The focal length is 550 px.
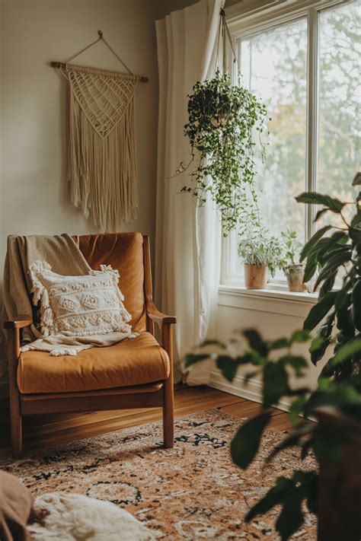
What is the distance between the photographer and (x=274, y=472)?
2.21 m

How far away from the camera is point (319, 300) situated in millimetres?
1948

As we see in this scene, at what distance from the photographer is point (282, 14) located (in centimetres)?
313

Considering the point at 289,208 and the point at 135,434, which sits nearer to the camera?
the point at 135,434

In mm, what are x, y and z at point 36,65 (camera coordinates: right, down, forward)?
(-861, -1229, 3293)

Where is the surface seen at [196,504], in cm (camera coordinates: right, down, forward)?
(6, 84, 196)

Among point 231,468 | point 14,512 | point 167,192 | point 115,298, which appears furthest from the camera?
point 167,192

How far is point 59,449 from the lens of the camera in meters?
2.51

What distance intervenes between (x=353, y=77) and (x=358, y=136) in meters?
0.30

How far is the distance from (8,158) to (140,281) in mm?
1062

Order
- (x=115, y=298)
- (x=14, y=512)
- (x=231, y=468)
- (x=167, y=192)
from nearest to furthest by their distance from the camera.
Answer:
1. (x=14, y=512)
2. (x=231, y=468)
3. (x=115, y=298)
4. (x=167, y=192)

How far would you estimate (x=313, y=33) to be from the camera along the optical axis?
2.99 meters

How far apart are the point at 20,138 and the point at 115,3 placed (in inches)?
45.9

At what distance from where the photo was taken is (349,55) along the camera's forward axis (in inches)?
112

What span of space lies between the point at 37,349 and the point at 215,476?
3.21ft

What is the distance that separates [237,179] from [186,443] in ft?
4.92

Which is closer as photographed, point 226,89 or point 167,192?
point 226,89

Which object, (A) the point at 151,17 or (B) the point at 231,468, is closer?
(B) the point at 231,468

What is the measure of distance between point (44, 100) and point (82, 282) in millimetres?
1234

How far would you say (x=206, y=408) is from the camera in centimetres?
310

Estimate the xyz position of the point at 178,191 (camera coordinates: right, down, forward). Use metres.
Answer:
(-0.01, -0.51, 3.51)

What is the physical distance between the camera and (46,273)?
113 inches

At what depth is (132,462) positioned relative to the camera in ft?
7.70
